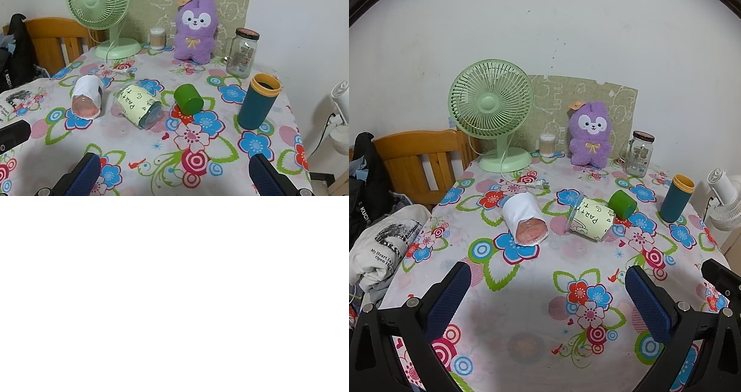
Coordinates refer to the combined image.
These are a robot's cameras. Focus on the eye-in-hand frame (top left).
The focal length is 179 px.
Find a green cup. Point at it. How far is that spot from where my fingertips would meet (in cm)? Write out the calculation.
Where the fingertips would meet: pixel (176, 153), depth ≈ 12.9 cm
Green cup: pixel (188, 99), depth ≈ 34.8 cm
Ahead = object depth − fingertip depth = 34.8 − 12.9 = 21.9 cm
Right of the fingertips ≈ 2.5 cm
Down from the fingertips ≈ -4.6 cm
Straight-line distance = √(ahead² + right² + down²) = √(21.9² + 2.5² + (-4.6)²) = 22.5 cm
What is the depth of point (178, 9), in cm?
56.9
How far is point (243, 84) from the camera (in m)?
0.486
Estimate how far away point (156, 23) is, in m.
0.622
